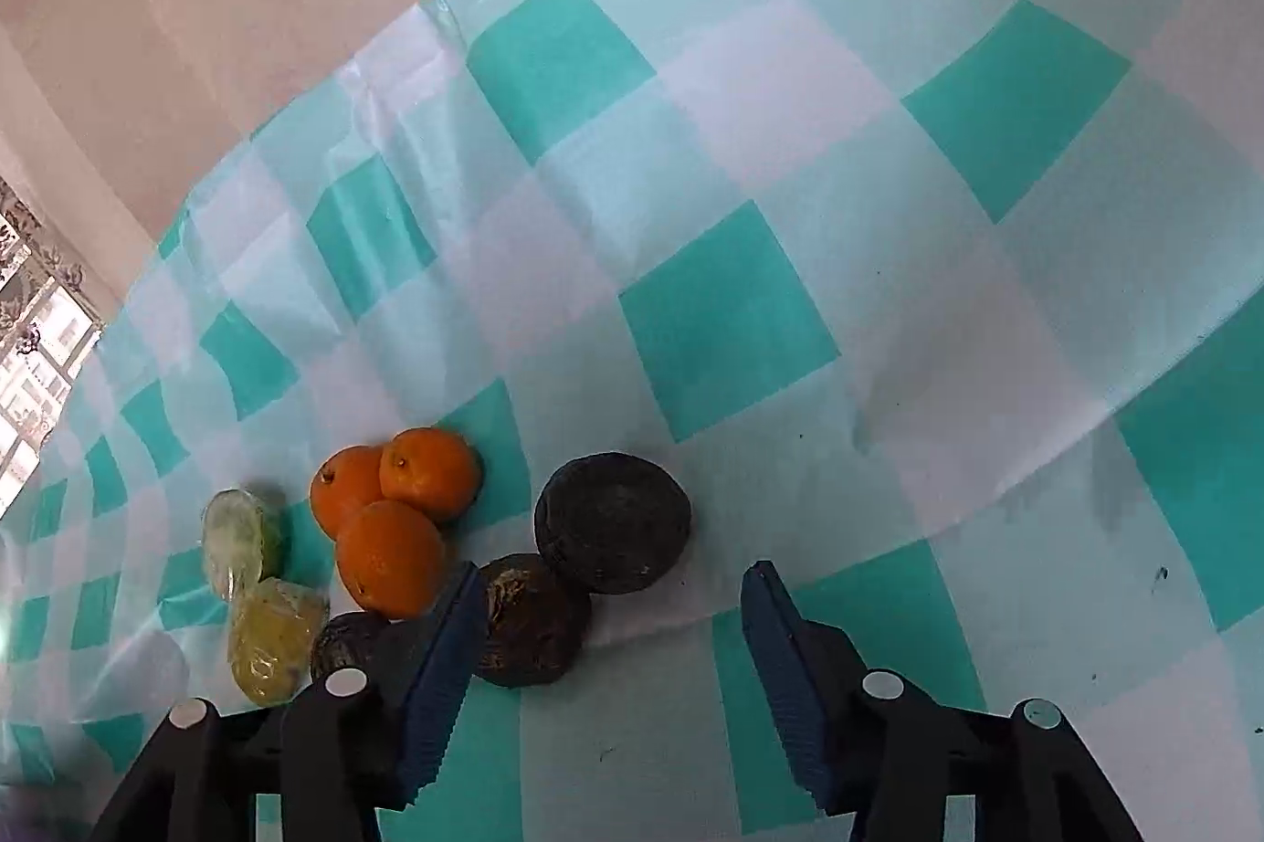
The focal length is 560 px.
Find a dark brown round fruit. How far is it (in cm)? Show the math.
Location: (612, 520)
Endpoints: (544, 489), (680, 557)
Apparent size = √((680 − 544)² + (557 − 489)²) = 152 px
Real size ≈ 3.9 cm
Distance = focal length × real size ÷ apparent size = 560 × 3.9 ÷ 152 = 14.4 cm
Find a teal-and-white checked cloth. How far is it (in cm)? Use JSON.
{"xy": [901, 186], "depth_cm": 13.1}
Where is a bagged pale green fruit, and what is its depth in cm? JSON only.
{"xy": [242, 532], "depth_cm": 24.1}
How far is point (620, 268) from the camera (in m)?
0.186
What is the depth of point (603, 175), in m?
0.178
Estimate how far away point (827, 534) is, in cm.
13.3
